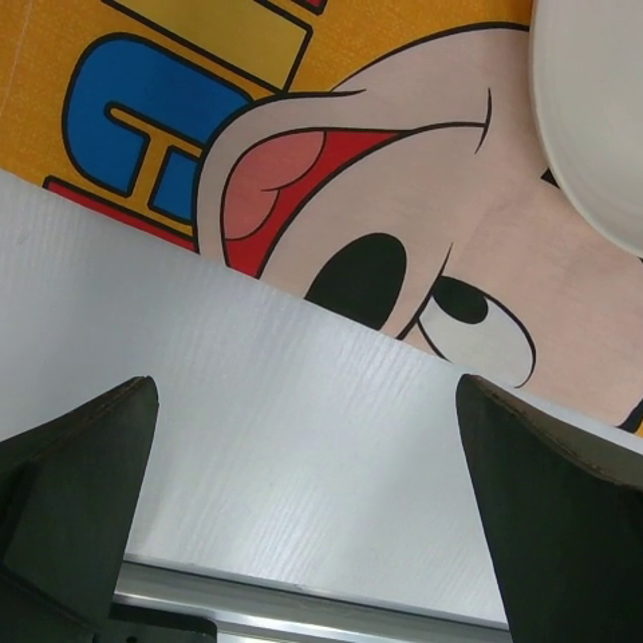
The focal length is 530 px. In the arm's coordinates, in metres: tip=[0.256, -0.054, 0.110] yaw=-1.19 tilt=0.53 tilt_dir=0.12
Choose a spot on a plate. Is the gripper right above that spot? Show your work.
Plate: at (626, 73)
Going straight down, the gripper lands at: (275, 291)
Error right in the image ~ 0.146 m
Error up in the image ~ 0.090 m
Image right, in the arm's axes = (cos(yaw), sin(yaw)) = (cos(-1.19), sin(-1.19)) = (0.372, -0.928)
Image up, in the arm's axes = (-sin(yaw), cos(yaw)) = (0.928, 0.372)
Move = error right * image right + error up * image up = 0.146 * (0.372, -0.928) + 0.090 * (0.928, 0.372) = (0.138, -0.102) m
New position = tip + move = (0.256, -0.054) + (0.138, -0.102) = (0.394, -0.156) m
Distance to move = sqrt(0.138**2 + (-0.102)**2) = 0.172 m
Lined up (within 0.02 m)? 0.172 >= 0.02, so no
